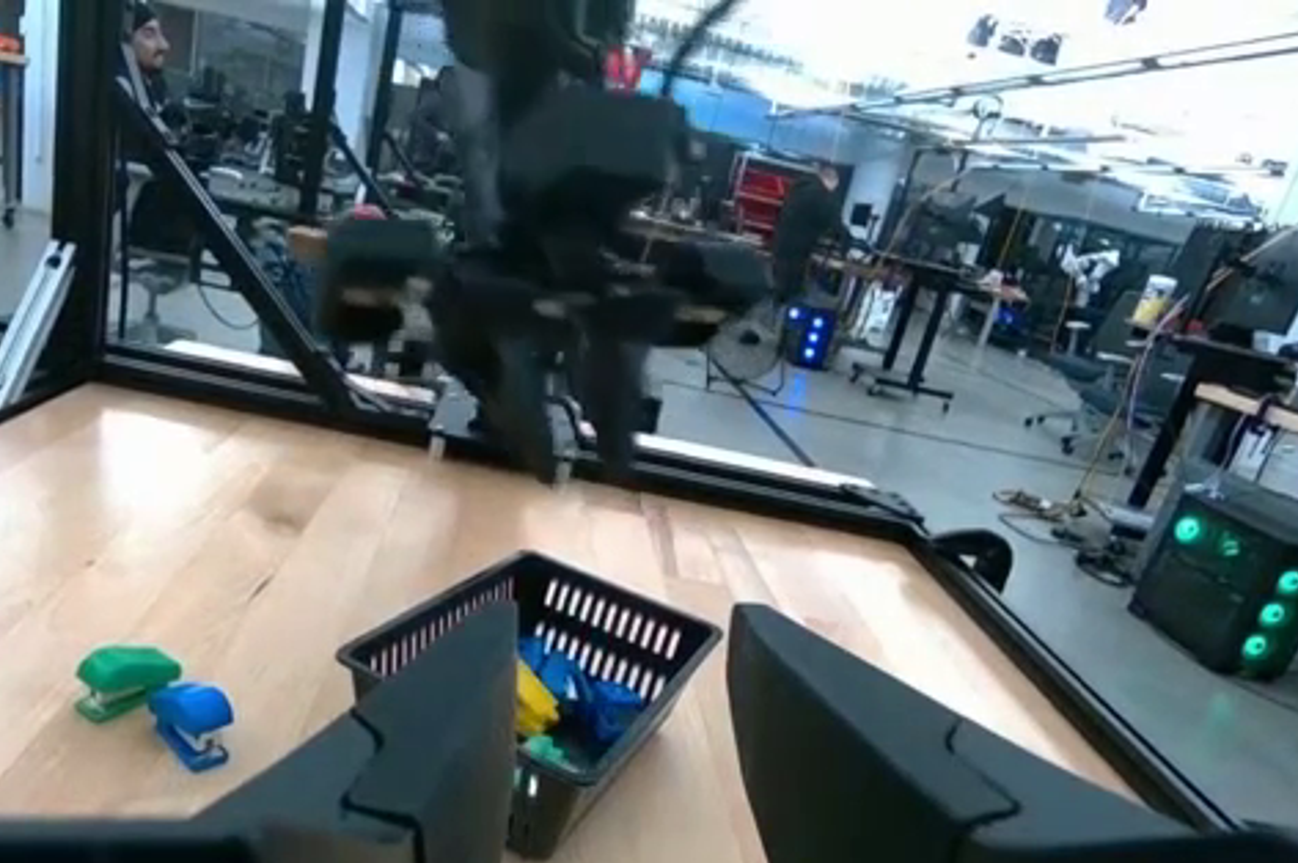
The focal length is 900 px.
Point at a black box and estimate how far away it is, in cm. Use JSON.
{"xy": [1241, 575], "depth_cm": 268.4}
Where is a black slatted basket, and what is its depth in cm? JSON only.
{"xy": [636, 644], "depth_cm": 44.0}
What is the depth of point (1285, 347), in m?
3.196
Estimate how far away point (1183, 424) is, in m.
3.525
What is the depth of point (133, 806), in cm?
31.6
